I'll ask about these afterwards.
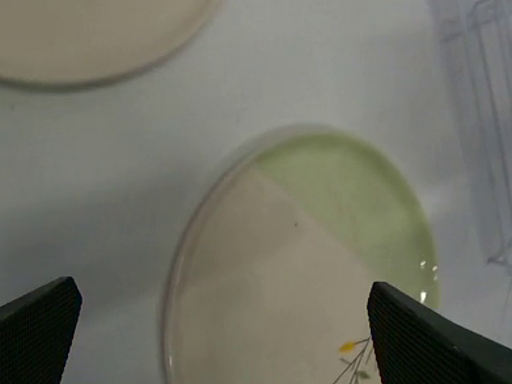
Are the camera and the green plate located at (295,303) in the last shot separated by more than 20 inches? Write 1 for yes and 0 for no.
0
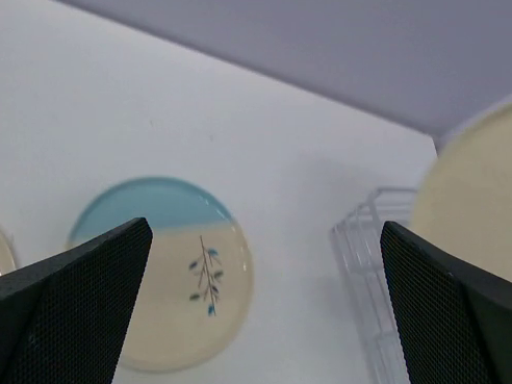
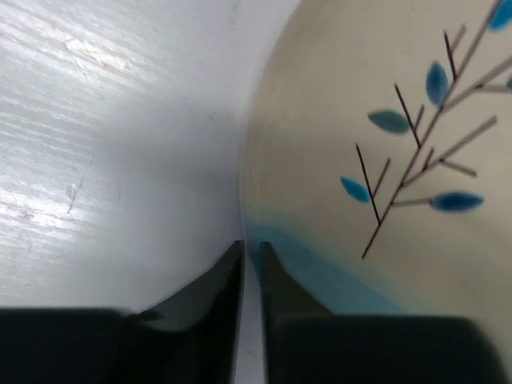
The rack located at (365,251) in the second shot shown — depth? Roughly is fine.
24 inches, roughly.
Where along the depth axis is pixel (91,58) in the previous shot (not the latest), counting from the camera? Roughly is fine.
Somewhere near 20 inches.
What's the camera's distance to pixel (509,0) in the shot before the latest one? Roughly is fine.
Looks like 21 inches.
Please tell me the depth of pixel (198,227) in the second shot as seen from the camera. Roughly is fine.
It's 19 inches away.
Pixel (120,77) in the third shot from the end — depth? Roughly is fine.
Close to 9 inches.
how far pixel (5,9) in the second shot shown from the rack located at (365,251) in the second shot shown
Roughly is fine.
They're about 22 inches apart.
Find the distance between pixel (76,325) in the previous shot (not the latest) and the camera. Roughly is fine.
That's 4 inches.
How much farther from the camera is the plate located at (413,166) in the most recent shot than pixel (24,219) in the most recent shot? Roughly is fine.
About 2 inches further away.
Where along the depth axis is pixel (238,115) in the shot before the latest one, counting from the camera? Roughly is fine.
Somewhere near 23 inches.
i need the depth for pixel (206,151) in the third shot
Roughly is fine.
5 inches from the camera.
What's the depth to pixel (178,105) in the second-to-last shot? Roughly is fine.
Depth: 22 inches.
